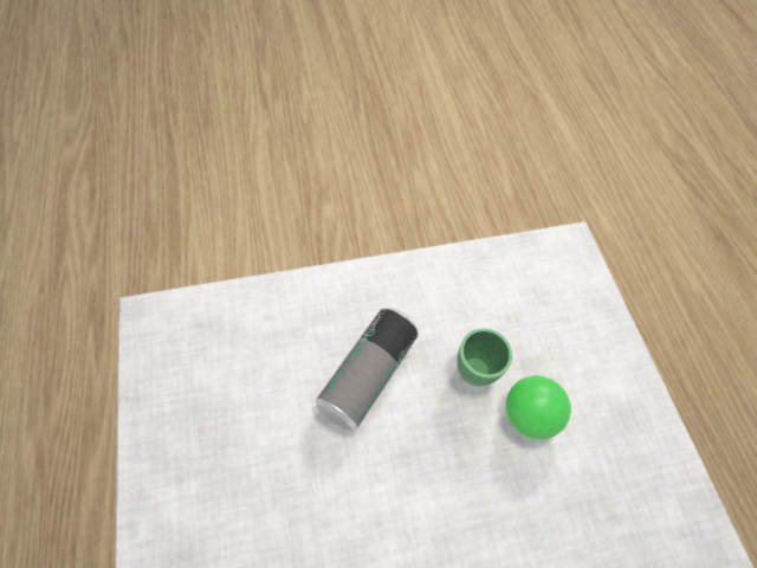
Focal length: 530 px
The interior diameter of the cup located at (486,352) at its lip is 4.9 cm.
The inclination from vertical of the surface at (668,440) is 90°.
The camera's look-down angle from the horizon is 61°.
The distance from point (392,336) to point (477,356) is 11.2 cm.
